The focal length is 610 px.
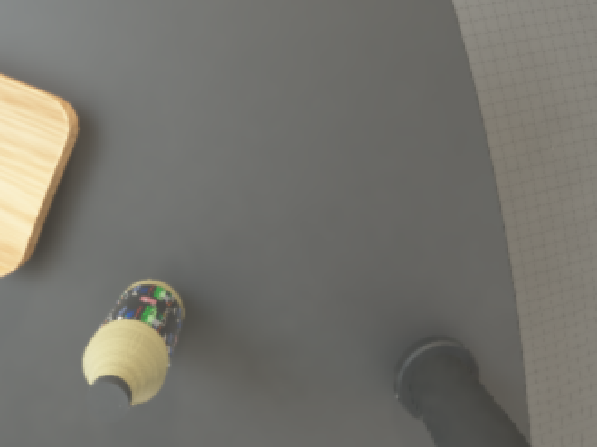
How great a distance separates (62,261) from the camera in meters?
0.557

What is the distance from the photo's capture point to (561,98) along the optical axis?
1.325 meters

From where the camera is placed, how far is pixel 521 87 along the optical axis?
131.4 centimetres

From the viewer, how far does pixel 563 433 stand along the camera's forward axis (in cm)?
146.8

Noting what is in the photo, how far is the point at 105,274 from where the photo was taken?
1.845 feet

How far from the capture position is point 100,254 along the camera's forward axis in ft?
1.834

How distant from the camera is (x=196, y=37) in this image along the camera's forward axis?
53.6cm

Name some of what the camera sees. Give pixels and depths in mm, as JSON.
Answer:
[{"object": "bottle", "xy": [132, 350], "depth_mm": 413}]

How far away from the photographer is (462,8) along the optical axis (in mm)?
1276
